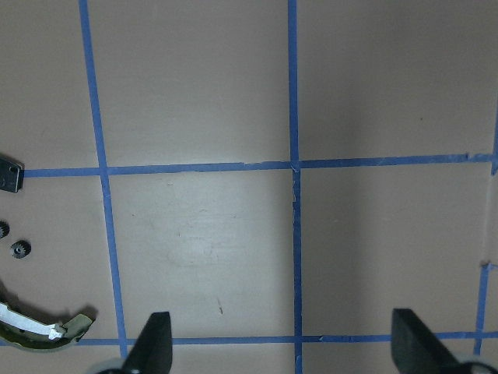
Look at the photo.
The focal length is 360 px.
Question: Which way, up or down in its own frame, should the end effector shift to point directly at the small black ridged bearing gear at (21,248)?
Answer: down

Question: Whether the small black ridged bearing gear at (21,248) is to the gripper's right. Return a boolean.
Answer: false

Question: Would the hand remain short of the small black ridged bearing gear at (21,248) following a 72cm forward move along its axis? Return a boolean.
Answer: false

